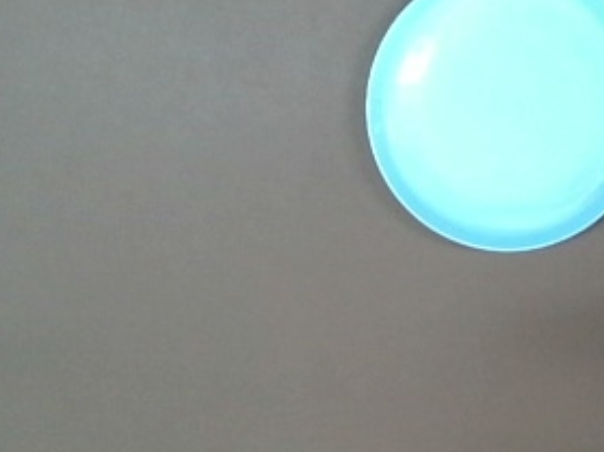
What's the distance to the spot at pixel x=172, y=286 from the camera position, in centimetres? 62.2 cm
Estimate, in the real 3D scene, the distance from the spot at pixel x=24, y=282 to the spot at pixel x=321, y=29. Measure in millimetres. 281 mm
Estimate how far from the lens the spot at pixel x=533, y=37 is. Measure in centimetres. 53.7 cm
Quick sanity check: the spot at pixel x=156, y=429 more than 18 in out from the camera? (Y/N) Y
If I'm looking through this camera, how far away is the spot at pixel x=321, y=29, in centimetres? 57.3 cm
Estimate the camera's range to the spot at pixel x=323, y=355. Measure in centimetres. 60.5 cm
